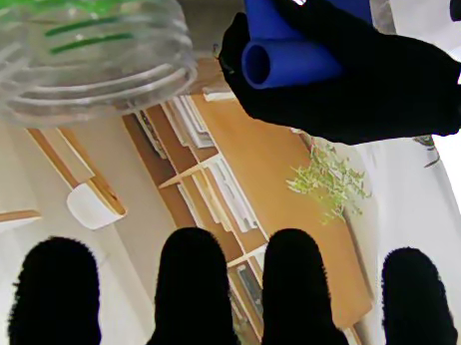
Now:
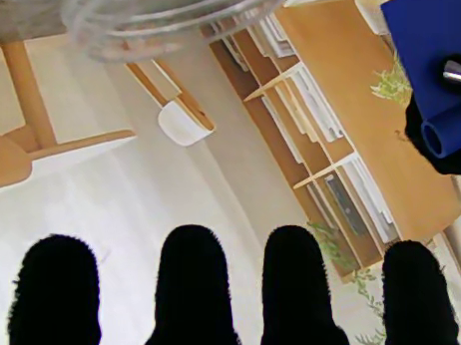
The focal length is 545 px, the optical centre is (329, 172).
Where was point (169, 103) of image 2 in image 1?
[80, 185]
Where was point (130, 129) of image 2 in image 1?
[35, 209]
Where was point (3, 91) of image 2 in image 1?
out of view
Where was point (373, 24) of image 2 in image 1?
hidden
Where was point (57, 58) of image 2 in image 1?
out of view
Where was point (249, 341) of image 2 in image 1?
out of view
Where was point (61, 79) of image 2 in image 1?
out of view
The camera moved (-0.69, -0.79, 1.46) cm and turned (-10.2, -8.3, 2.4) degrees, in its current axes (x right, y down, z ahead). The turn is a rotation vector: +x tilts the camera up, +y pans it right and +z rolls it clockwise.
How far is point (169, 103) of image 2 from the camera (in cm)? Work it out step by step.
Same point in image 1: (80, 185)
Lens distortion: small
Corrected for the turn = (80, 185) rotated by (10.2, 8.3, -2.4) degrees = (167, 97)
Disparity in y = 97 − 103 = -6 px, too small to triangulate
Estimated depth ≈ 55.1 cm
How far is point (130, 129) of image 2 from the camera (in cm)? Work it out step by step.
Same point in image 1: (35, 209)
Lens distortion: small
Corrected for the turn = (35, 209) rotated by (10.2, 8.3, -2.4) degrees = (130, 122)
Disparity in y = 122 − 129 = -7 px, too small to triangulate
Estimated depth ≈ 51.6 cm
